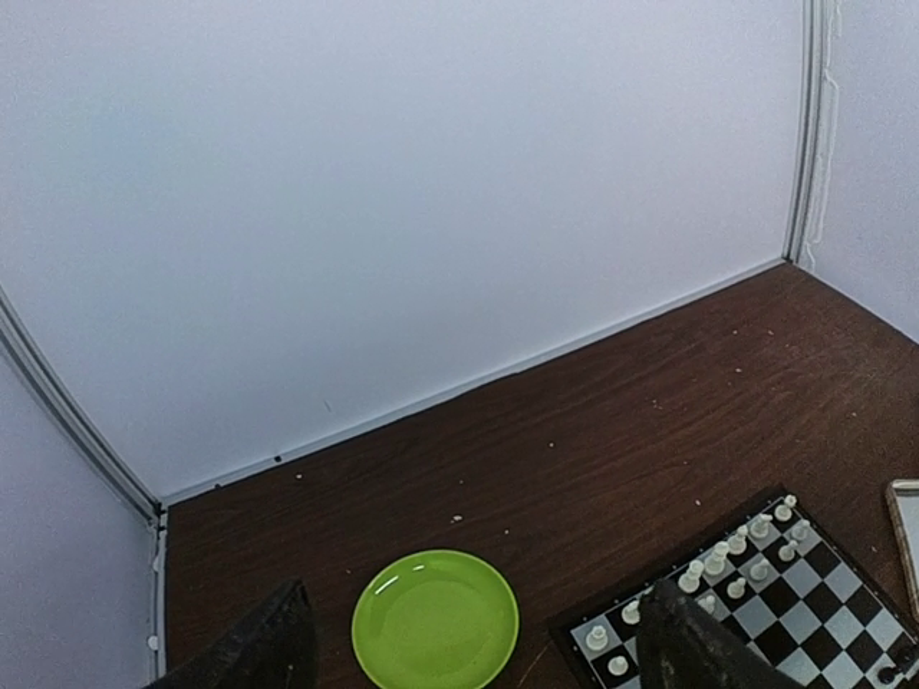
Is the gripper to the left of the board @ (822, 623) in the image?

yes

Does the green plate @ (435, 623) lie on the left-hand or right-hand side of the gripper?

left

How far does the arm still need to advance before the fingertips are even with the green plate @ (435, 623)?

around 19.6cm

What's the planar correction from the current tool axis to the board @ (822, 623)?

30.1cm to the right; 24.7cm down

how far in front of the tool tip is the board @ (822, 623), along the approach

around 12.0cm

